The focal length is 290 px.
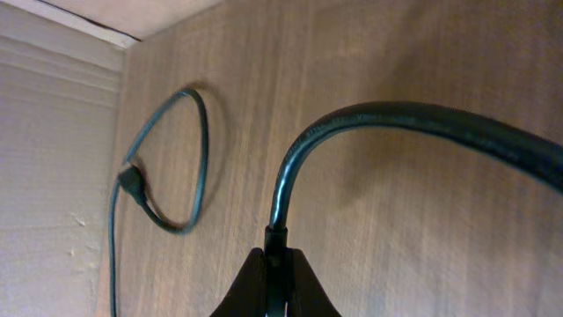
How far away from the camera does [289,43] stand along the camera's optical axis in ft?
0.571

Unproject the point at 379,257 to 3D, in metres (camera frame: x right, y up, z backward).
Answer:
(0.046, -0.045, -0.128)

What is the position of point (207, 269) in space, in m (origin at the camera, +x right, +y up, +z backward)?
(-0.052, -0.082, -0.209)

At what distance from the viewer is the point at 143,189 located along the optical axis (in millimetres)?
280

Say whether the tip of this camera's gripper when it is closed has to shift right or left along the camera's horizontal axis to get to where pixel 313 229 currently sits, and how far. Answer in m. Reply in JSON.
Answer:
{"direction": "right", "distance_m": 0.019}

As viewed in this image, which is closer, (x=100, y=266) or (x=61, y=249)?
(x=61, y=249)

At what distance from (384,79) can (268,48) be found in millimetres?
84

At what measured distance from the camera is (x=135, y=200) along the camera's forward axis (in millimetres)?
274

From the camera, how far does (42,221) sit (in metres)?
0.306

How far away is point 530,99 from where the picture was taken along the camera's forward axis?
0.099 m

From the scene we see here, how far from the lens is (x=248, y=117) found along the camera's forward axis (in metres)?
0.193

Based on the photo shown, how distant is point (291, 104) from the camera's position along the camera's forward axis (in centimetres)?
17.0

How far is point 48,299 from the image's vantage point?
316 millimetres

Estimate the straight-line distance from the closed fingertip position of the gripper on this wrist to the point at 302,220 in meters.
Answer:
0.064

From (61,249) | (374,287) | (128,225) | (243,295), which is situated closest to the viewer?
(243,295)

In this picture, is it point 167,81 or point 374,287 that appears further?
point 167,81

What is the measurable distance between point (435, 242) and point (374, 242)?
0.085ft

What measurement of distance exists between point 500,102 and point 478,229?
48 mm

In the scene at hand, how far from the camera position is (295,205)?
16.1 cm

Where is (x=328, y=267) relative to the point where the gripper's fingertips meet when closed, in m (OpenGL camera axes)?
(0.026, -0.021, -0.050)

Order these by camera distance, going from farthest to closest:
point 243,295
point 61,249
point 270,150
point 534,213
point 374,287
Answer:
1. point 61,249
2. point 270,150
3. point 374,287
4. point 534,213
5. point 243,295

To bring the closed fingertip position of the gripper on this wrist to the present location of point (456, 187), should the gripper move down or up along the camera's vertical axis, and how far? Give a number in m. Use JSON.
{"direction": "up", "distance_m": 0.023}

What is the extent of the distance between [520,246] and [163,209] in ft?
0.809

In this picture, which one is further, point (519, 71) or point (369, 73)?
point (369, 73)

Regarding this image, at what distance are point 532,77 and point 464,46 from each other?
0.087 ft

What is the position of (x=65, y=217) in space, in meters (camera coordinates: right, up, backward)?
(-0.242, -0.067, -0.321)

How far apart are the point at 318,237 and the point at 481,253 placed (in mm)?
71
